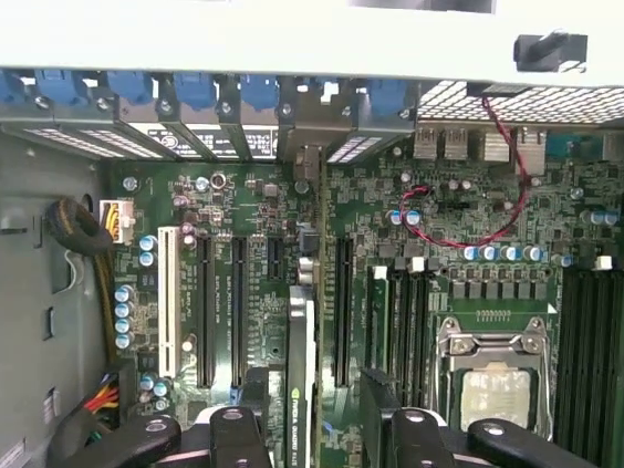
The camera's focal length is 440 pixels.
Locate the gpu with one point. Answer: (300,394)
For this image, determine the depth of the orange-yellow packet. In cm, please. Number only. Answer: Not in view.
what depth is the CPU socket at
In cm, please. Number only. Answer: 26.8
